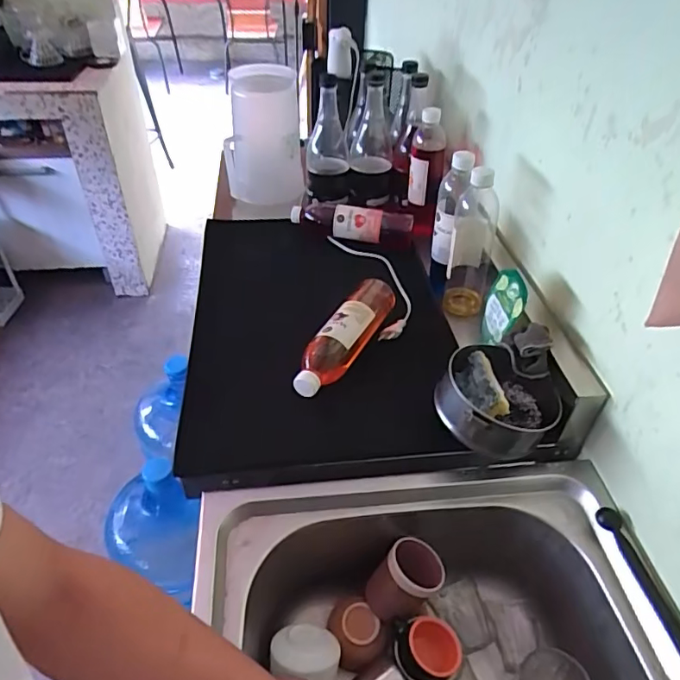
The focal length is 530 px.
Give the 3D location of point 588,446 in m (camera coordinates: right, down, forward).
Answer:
(0.314, 0.134, 0.667)

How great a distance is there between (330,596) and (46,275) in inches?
72.47

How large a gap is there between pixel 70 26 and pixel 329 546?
6.691ft

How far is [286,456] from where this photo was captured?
761 millimetres

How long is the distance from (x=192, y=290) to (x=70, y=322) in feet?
1.509

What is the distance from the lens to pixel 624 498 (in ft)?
1.970

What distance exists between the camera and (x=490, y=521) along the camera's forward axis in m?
0.643

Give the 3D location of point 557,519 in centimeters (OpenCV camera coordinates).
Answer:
(25.6, 21.2, 62.5)

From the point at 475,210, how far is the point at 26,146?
1.711 meters

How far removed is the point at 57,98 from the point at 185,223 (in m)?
1.046

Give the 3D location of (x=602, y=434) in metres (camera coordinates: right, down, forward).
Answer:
(0.320, 0.115, 0.645)

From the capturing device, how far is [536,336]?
0.673m

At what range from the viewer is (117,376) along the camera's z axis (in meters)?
1.790

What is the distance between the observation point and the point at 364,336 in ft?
2.421

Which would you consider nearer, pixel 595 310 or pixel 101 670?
pixel 101 670

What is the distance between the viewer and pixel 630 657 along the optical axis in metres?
0.531

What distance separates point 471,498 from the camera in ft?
2.090

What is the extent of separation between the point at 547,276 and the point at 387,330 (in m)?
0.237

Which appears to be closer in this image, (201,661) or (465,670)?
(201,661)

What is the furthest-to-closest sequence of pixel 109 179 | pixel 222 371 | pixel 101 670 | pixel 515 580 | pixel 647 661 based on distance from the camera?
pixel 109 179, pixel 222 371, pixel 515 580, pixel 647 661, pixel 101 670

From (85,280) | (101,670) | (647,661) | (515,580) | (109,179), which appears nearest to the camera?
(101,670)

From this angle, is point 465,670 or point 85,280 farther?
point 85,280

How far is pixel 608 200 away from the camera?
1.986ft
